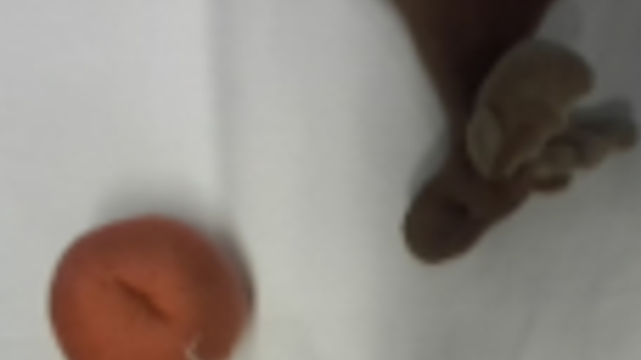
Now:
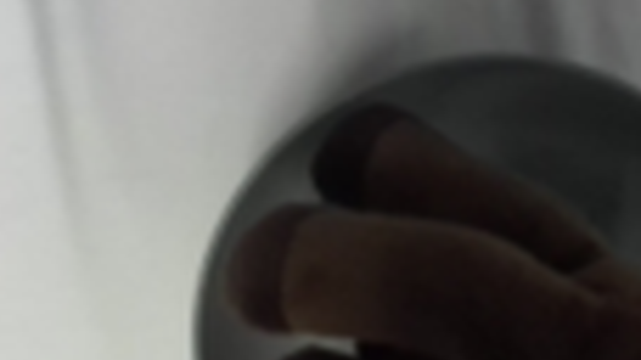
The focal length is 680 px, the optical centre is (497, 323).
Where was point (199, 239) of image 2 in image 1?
[628, 193]
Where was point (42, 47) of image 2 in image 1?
hidden
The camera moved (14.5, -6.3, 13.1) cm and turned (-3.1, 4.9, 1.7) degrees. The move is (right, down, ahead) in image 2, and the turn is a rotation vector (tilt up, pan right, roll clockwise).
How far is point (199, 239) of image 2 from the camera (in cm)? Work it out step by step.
Match in image 1: (628, 193)
Lens distortion: small
Without the rotation = (628, 193) rotated by (3.1, -4.9, -1.7) degrees = (565, 153)
Shift in x = 565 - 199 = 366 px
Pixels from centre = 565 - 497 = 68 px
Depth = (focal length · move right - pixels from centre · move ahead) / shift = (680 · 14.5 - 68 · 13.1) / 366 = (9860 - 890.8) / 366 = 8969.2 / 366 = 24.5 cm
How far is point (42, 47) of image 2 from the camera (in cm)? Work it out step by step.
Match in image 1: hidden, so can't triangulate
Estimated depth ≈ 21.9 cm
